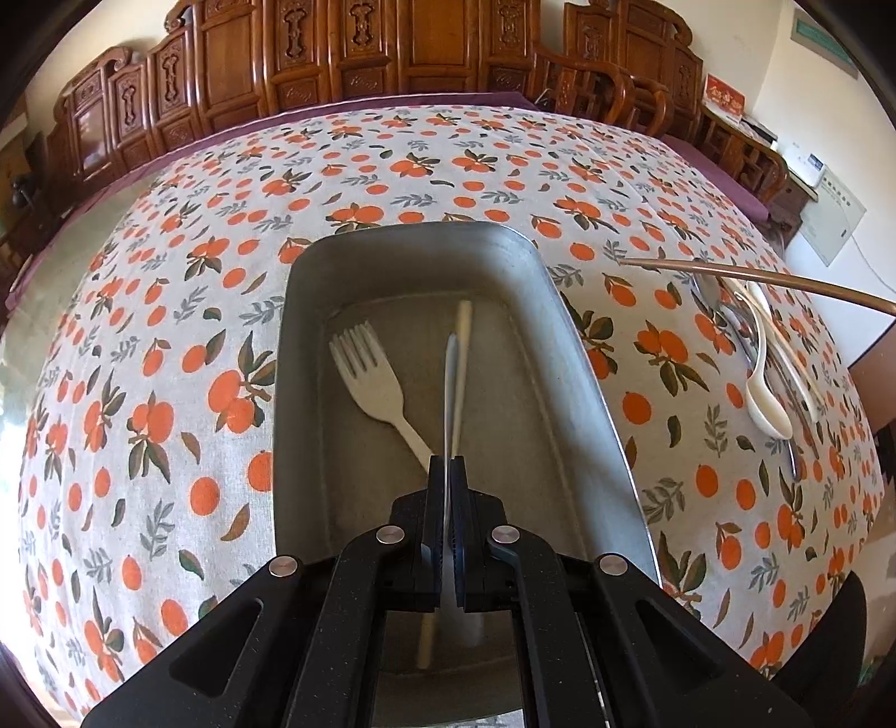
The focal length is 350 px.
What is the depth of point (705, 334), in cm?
21.6
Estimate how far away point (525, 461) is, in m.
0.162
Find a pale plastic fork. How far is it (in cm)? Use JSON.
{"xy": [365, 370], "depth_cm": 17.5}
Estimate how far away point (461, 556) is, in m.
0.075
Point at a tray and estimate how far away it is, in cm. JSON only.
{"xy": [539, 441], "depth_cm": 16.7}
